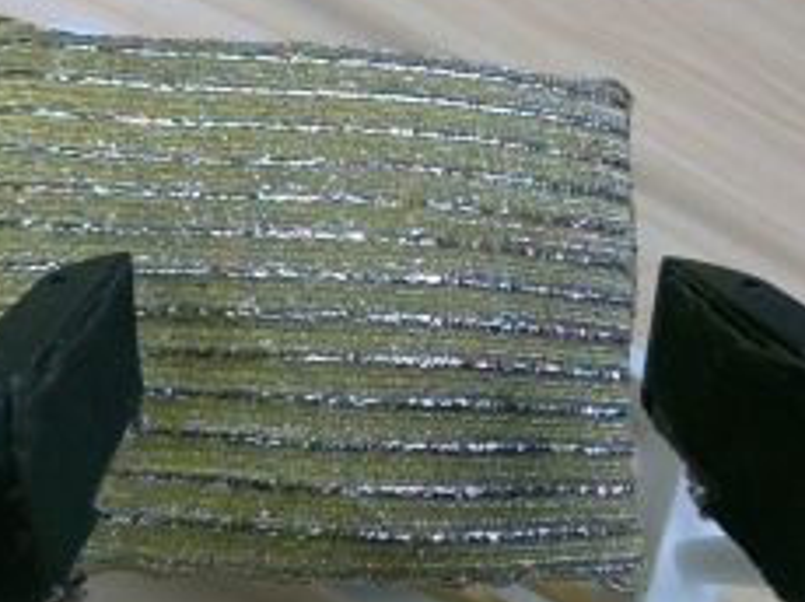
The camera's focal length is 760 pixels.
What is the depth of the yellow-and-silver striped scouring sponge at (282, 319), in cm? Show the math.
Actual size ≈ 8.2 cm
Opposite edges: (267, 579), (299, 48)
Apparent size = √((299 − 267)² + (579 − 48)²) = 532 px
Distance = focal length × actual size / apparent size = 760 × 8.2 / 532 = 11.7 cm
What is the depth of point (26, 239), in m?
0.112
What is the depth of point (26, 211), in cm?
11.3
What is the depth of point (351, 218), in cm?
11.9
